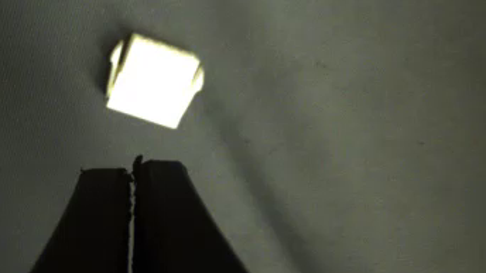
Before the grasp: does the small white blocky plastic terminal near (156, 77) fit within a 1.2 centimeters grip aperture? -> No
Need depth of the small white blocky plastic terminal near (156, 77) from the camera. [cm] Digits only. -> 24.1
